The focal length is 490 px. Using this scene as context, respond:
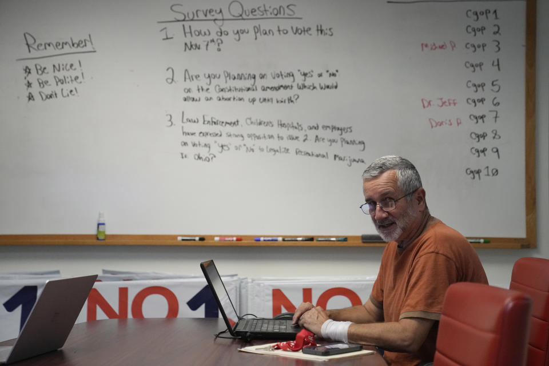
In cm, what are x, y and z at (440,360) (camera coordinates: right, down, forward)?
(44, 47, 132)

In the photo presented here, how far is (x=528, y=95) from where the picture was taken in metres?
3.15

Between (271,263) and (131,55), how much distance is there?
166cm

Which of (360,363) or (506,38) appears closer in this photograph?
(360,363)

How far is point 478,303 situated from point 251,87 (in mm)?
2345

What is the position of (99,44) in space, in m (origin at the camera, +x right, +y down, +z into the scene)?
(-1.17, -0.93, 3.30)

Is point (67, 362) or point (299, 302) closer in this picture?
point (67, 362)

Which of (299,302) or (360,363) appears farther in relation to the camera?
(299,302)

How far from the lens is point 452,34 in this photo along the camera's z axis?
126 inches

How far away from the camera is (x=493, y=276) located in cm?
315

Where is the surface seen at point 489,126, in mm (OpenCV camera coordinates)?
(1374, -363, 3154)

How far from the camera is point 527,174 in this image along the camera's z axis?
312cm

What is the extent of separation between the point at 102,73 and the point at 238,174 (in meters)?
1.13

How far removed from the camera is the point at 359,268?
3195 mm

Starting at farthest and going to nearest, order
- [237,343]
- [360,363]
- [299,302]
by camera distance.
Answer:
[299,302] > [237,343] > [360,363]

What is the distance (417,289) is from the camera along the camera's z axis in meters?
1.64

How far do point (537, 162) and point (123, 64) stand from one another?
2763 mm

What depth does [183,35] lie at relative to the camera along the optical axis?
10.8 feet

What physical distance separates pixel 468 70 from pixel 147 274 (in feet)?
7.97

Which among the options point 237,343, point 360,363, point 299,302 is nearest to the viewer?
point 360,363

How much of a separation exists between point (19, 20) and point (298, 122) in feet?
6.60

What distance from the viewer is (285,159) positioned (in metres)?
3.21

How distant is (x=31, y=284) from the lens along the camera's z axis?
2.97m
